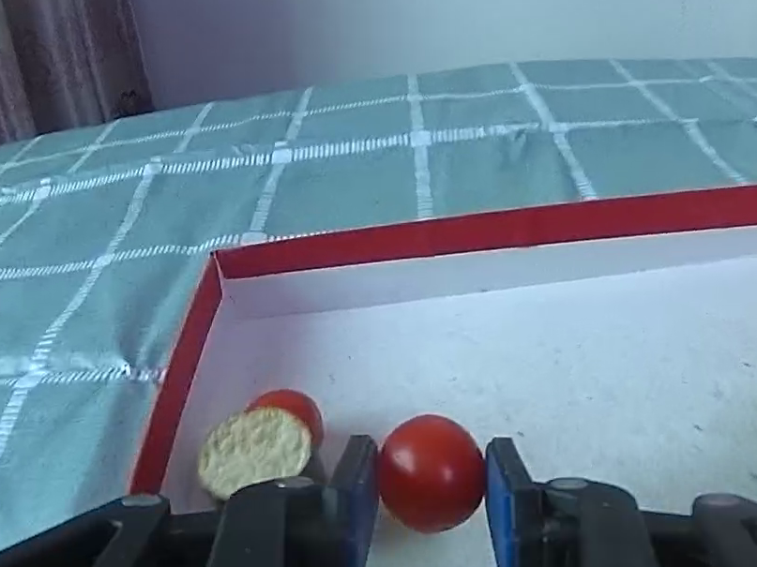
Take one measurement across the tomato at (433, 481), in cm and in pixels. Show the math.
True size ≈ 2.6 cm
Edge pixels: (417, 416), (445, 530)
Size in the image = sqrt((445 - 417)^2 + (530 - 416)^2) = 117 px
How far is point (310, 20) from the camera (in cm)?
113.4
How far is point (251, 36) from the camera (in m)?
1.17
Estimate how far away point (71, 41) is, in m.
1.07
